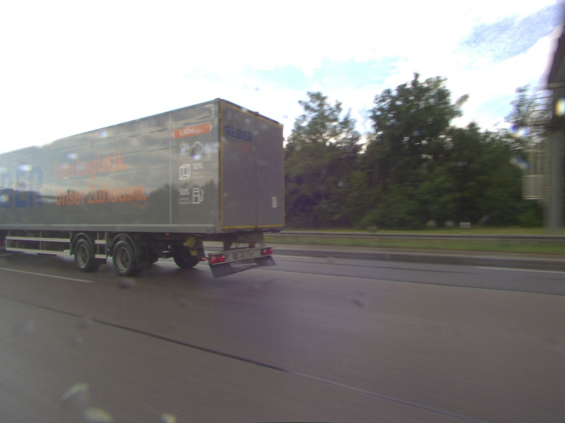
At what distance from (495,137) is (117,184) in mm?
30668

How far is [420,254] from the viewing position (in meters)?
18.4

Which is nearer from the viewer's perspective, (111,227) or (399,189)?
(111,227)

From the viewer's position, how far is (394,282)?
321 inches

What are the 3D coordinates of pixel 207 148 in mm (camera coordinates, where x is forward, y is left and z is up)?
(7708, 1639, 1339)

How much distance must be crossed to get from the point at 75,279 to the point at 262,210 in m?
5.43

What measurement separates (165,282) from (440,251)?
1330 centimetres

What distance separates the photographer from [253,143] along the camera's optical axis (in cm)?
703

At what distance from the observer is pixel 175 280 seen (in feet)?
28.3

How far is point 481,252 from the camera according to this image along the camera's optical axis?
1571cm

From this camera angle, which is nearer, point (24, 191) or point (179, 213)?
point (179, 213)

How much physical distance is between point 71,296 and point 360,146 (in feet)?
104

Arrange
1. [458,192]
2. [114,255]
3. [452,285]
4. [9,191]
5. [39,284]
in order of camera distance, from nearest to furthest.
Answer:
[452,285], [39,284], [114,255], [9,191], [458,192]

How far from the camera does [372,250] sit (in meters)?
17.2

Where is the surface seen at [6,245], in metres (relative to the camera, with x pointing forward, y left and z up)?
(13.43, 10.40, -1.26)

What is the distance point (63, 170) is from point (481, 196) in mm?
30817

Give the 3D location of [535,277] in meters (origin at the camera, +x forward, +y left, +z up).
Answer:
(8.83, -6.62, -1.66)

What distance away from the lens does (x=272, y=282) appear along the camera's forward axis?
26.9 feet

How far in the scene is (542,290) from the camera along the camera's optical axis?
7113 mm

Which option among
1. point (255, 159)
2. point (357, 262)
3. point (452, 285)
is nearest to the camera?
point (255, 159)

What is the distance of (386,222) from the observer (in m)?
29.0

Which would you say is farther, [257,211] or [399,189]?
[399,189]

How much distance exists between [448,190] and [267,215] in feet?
80.8
